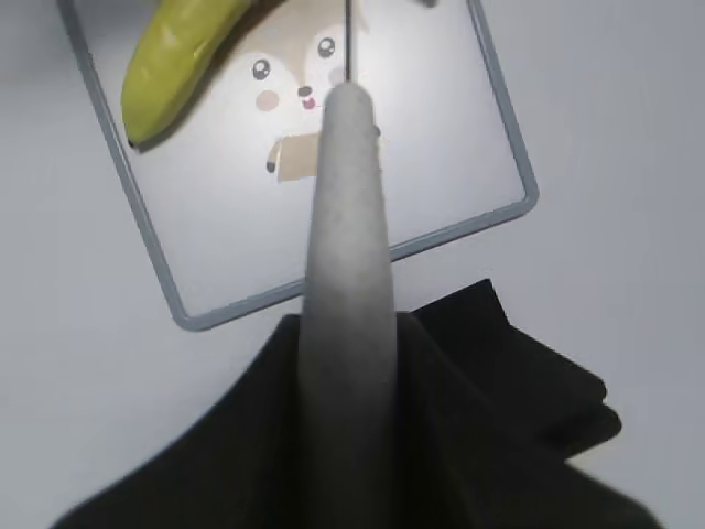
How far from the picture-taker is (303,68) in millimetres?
298

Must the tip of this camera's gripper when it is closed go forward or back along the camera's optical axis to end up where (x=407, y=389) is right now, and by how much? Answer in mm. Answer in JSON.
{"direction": "back", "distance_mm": 30}

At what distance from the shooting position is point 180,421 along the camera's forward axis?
31.9cm

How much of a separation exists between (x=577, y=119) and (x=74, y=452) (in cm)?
34.8

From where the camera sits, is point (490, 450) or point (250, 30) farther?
point (250, 30)

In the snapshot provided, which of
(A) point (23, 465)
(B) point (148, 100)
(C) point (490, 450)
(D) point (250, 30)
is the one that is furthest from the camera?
(A) point (23, 465)

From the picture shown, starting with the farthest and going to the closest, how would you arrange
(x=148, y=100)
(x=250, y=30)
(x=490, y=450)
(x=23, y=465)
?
(x=23, y=465) → (x=250, y=30) → (x=148, y=100) → (x=490, y=450)

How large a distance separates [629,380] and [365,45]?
0.246 metres

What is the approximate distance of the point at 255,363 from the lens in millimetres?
95

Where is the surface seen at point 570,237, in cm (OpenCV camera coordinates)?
(12.4, -0.4, 31.2)

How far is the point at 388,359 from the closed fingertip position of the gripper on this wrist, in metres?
0.027

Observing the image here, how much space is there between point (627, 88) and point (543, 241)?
9.6 centimetres

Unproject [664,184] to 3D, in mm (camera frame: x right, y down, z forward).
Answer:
(176, -34, 310)

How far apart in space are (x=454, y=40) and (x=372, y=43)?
45 mm

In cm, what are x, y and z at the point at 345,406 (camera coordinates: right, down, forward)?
(-0.2, 2.7, 9.0)

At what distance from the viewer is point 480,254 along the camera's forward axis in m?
0.314

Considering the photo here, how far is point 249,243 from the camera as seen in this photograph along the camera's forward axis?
30.6 centimetres

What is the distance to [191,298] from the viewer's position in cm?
30.8

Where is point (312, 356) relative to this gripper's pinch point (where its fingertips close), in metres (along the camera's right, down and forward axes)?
(-0.006, -0.006, -0.026)

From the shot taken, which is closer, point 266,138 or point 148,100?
point 148,100

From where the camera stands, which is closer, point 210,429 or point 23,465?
point 210,429

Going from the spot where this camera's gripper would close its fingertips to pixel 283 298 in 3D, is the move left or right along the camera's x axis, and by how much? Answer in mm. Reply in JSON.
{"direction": "left", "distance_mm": 39}

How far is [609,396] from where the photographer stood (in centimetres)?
32.2

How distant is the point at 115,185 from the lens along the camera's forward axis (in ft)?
1.008

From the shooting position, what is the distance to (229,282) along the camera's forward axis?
30.7 centimetres

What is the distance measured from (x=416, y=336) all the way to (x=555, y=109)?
0.244m

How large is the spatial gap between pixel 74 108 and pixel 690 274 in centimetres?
36.3
